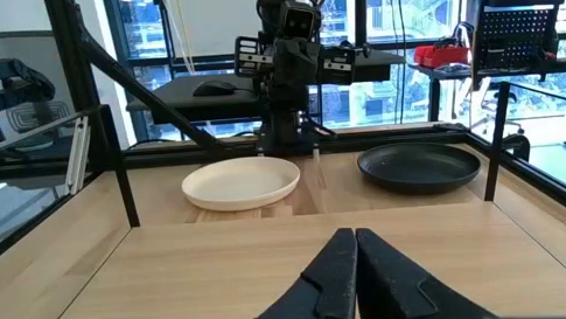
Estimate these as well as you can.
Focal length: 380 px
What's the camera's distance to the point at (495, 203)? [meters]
about 0.477 meters
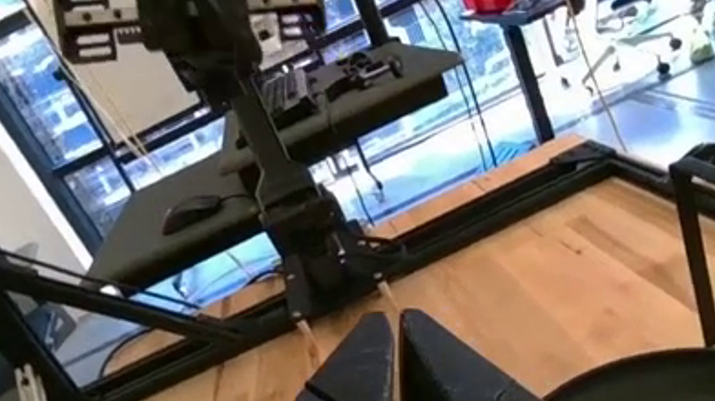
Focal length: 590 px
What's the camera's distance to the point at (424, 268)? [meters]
about 0.709 meters
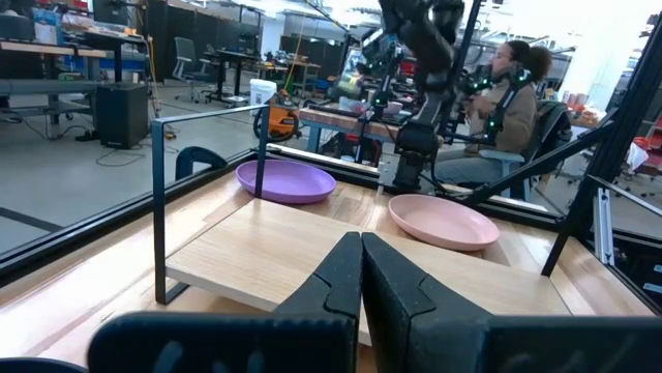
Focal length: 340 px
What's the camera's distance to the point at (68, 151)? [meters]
about 2.834 meters
